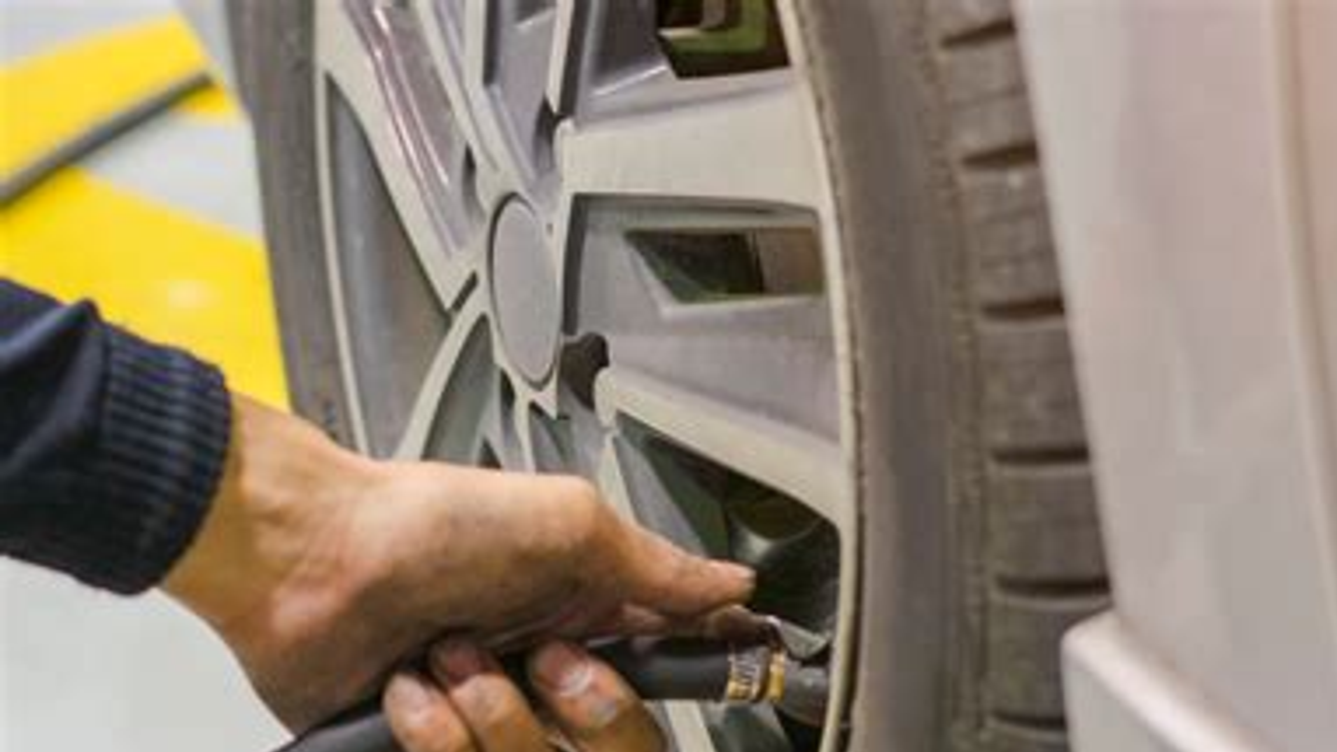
Question: I'm curious how long the sweater cuff is. Give it in centimeters. A rough figure will do.
Answer: I'd say 8 cm.

Question: What's the minimum gripper opening that fits around the wheel spoke at x=701, y=145 (centimeters)? A rough figure will do.
Answer: Around 4 cm across.

Question: Judging by the image, how wide do you think the air chuck nozzle is (centimeters)? A rough figure will do.
Answer: About 2 cm.

Question: Which object, the sweater cuff or the wheel center cap, has more distance to the camera?
Answer: The wheel center cap is farther.

Question: What's the range from the camera to the air chuck nozzle (centimeters)? A rough figure will do.
Answer: Looks like 108 cm.

Question: Could you estimate how far the wheel spoke at x=701, y=145 is from the camera (centimeters)? A rough figure will do.
Answer: Its depth is about 109 cm.

